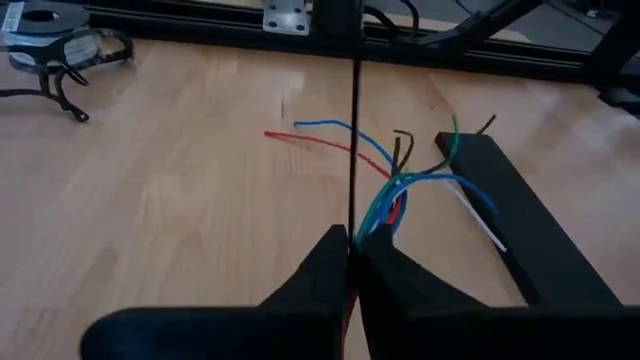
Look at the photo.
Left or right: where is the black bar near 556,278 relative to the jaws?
right
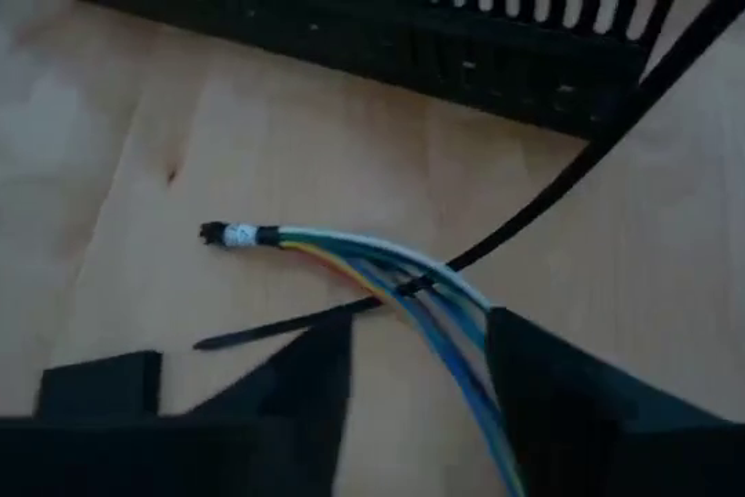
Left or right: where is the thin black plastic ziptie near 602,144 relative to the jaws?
right
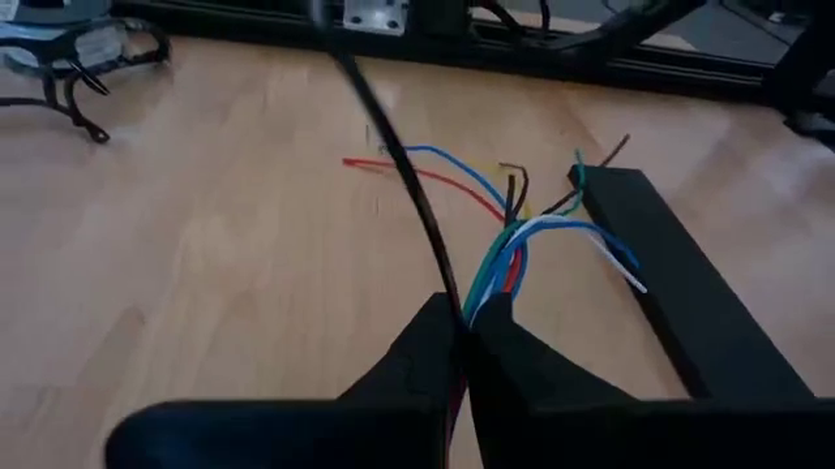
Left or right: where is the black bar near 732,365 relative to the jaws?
right
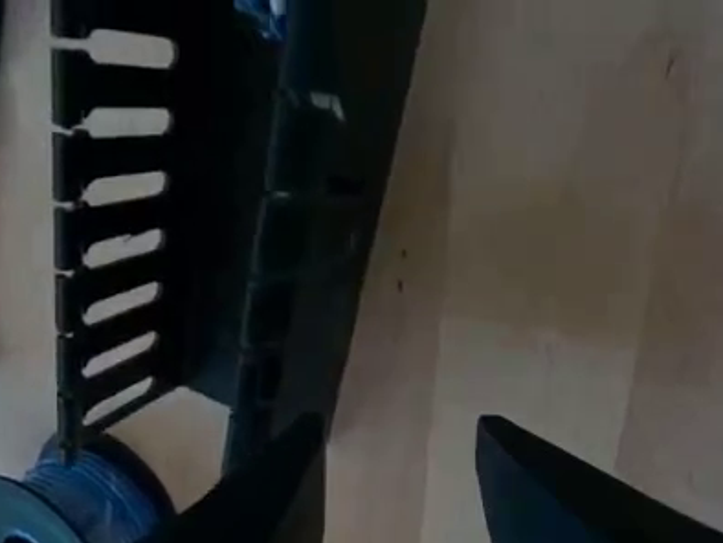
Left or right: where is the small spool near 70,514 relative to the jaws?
left
